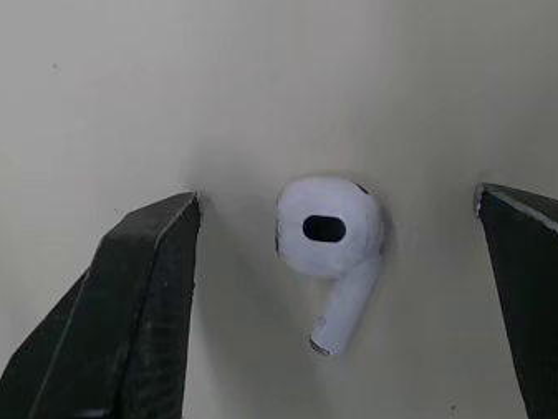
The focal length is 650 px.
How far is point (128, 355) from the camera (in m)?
0.064
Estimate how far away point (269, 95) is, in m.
0.098
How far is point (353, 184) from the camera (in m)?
0.098
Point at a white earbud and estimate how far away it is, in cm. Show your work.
Pixel: (328, 229)
Edges: (290, 265), (380, 265)
Size in the image = 380 - 290 = 90 px
Actual size: about 1.4 cm
Distance = focal length * actual size / size in the image = 650 * 1.4 / 90 = 10.1 cm
